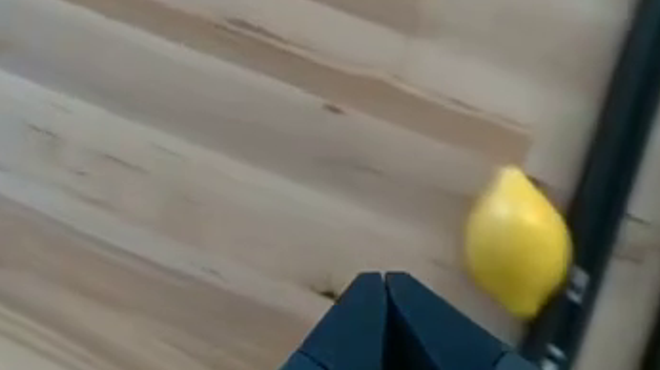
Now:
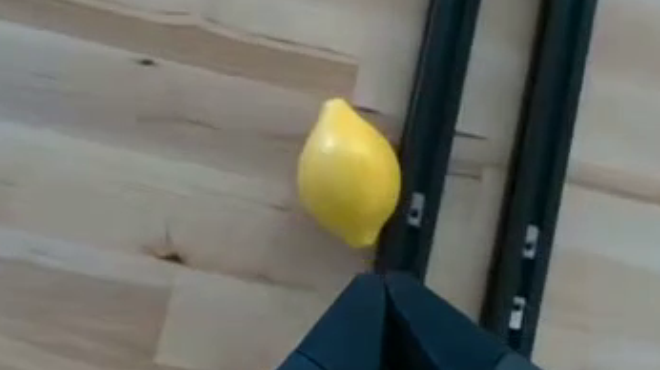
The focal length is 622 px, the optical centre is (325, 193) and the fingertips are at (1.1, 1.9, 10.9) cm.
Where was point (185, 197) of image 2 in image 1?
[351, 240]
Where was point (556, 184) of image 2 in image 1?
out of view
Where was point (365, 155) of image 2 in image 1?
[534, 224]
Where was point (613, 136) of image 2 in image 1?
out of view
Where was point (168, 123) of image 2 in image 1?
[346, 167]
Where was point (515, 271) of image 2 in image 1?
out of view
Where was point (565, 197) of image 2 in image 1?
out of view
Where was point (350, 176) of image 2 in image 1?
[516, 242]
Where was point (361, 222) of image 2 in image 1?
[522, 289]
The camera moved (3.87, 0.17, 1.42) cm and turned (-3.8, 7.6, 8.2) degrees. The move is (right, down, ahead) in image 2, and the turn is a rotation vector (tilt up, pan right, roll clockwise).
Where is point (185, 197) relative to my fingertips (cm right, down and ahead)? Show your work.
In image 1: (351, 240)
Lens distortion: small
Without the rotation = (351, 240) rotated by (3.8, -7.6, -8.2) degrees = (272, 201)
Shift in x = 272 − 185 = 87 px
Pixels from centre = 272 − 325 = -53 px
Depth = (focal length × move right − pixels from centre × move ahead) ÷ shift = (622 × 3.87 − (-53) × 1.42) ÷ 87 = (2407.14 − (-75.26)) ÷ 87 = 2482.4 ÷ 87 = 28.5 cm
Right of the camera = (x − centre x) × depth ÷ focal length = (185 − 325) × 28.5 ÷ 622 = -6.4 cm
Down from the camera = (y − centre y) × depth ÷ focal length = (197 − 193) × 28.5 ÷ 622 = 0.2 cm
From the fingertips = (right, down, depth) − fingertips = (-6.4, 0.2, 28.5) − (1.1, 1.9, 10.9) = (-7.5, -1.7, 17.6) cm
Between the fingers? no
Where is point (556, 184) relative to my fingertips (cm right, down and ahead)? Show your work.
In image 1: out of view, so can't triangulate
Depth by eye ≈ 28.7 cm
Right of the camera = (x − centre x) × depth ÷ focal length = (556 − 325) × 28.7 ÷ 622 = 10.7 cm
Down from the camera = (y − centre y) × depth ÷ focal length = (184 − 193) × 28.7 ÷ 622 = -0.4 cm
From the fingertips = (right, down, depth) − fingertips = (10.7, -0.4, 28.7) − (1.1, 1.9, 10.9) = (9.6, -2.3, 17.8) cm
Between the fingers? no
